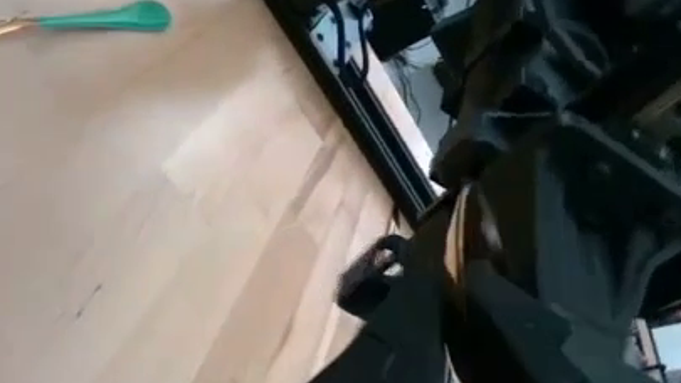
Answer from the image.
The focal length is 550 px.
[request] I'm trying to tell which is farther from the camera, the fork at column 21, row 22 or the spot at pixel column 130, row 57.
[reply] The spot at pixel column 130, row 57 is further away.
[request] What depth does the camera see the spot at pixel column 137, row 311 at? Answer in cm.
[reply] About 30.0 cm.
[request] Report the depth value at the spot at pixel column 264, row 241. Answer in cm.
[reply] Maybe 41.0 cm.
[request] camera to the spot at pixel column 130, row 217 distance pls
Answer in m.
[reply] Around 0.319 m.
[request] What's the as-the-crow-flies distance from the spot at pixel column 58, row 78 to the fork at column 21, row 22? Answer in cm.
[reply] About 3.3 cm apart.
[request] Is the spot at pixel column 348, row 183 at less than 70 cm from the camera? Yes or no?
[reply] Yes.
